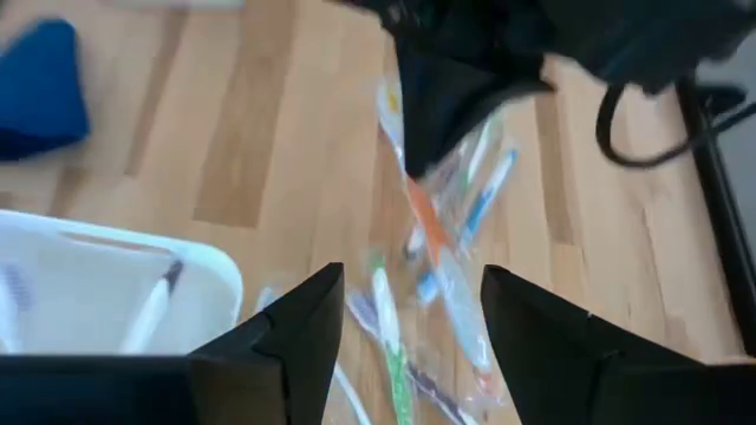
horizontal and vertical fingertip correction for the toothbrush located at 150,314: 0.14 m left and 0.07 m down.
the toothbrush located at 150,314 camera range: 0.22 m.
